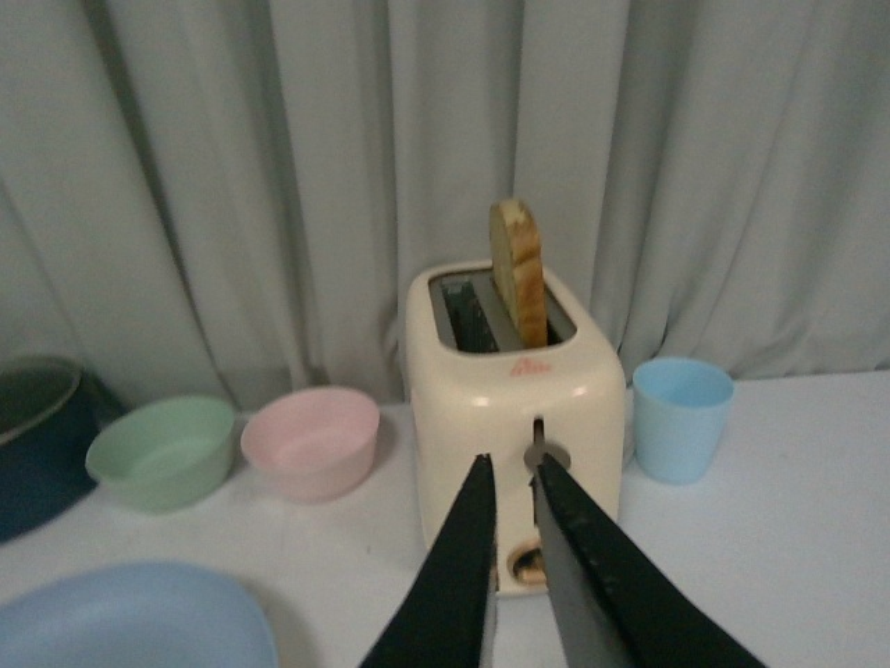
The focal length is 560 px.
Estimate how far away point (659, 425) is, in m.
0.44
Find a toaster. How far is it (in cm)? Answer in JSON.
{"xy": [515, 404], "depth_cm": 29.9}
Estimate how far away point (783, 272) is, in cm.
50.8
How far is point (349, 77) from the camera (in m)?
0.41
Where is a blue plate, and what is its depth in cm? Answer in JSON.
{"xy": [127, 618], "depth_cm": 36.2}
